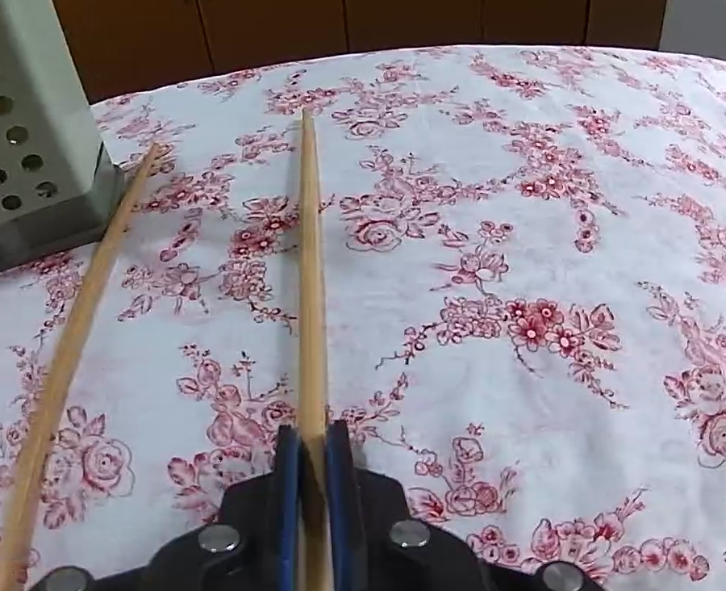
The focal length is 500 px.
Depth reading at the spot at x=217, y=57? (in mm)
1208
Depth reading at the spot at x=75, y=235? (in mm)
191
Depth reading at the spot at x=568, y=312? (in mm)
159
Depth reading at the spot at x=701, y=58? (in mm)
349
